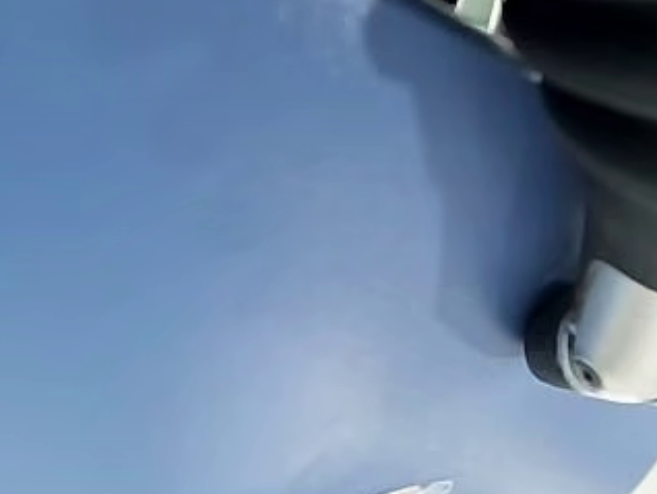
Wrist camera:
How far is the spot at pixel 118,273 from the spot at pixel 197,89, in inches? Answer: Roughly 0.9 in.
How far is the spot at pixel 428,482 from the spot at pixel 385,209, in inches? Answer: Roughly 3.1 in.
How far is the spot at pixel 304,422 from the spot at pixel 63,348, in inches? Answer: Roughly 1.7 in.
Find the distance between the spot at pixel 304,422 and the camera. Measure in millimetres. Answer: Roughly 110 mm.
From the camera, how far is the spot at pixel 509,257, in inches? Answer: Roughly 3.9 in.
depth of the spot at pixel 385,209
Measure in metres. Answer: Roughly 0.080 m.
